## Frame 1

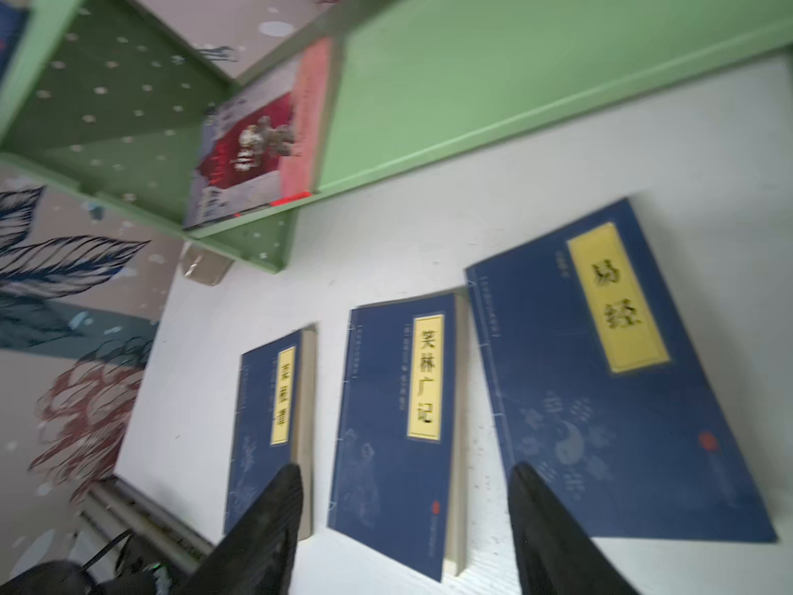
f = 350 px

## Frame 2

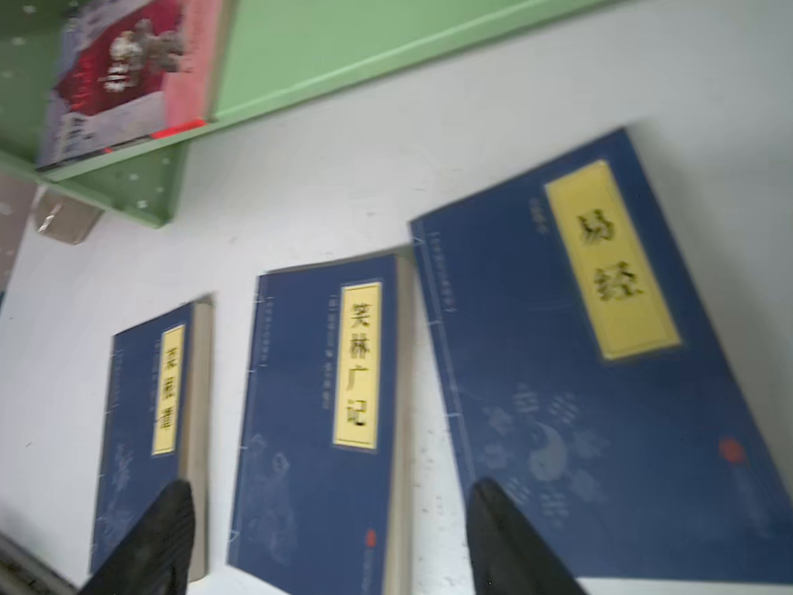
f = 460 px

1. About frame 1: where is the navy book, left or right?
Right.
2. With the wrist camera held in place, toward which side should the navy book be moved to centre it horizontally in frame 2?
Left.
